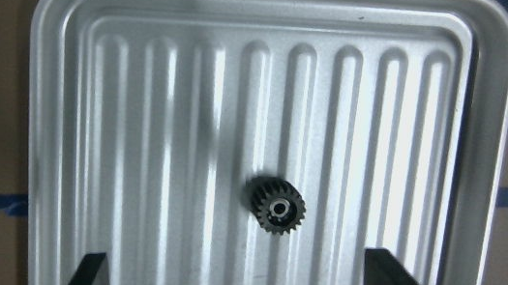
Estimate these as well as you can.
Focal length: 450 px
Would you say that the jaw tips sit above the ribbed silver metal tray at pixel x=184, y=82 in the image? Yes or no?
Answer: No.
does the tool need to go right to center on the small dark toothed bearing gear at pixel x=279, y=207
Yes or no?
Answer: Yes.
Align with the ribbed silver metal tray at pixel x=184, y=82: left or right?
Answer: left
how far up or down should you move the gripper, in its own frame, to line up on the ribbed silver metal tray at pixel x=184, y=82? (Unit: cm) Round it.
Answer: 6 up
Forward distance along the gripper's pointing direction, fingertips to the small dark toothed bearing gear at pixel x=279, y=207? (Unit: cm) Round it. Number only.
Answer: 4
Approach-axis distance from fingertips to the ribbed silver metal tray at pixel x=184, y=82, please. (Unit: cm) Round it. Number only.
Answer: 4
